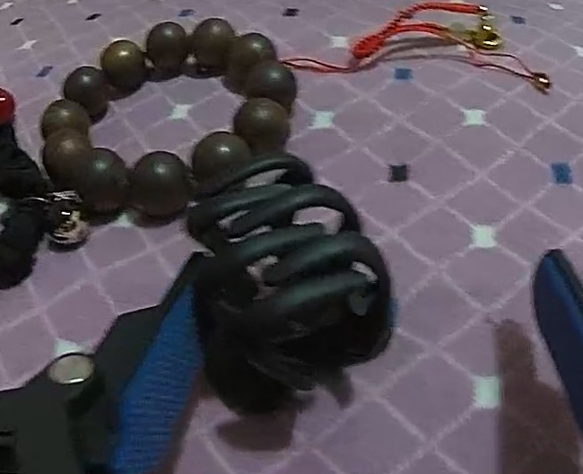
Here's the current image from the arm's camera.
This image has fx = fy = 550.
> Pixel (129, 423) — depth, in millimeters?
79 millimeters.
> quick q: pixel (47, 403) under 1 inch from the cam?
No.
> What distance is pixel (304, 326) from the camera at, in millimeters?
100 millimeters.
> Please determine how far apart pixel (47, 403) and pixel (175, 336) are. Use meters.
0.030 meters.
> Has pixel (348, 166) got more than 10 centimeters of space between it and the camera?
Yes.
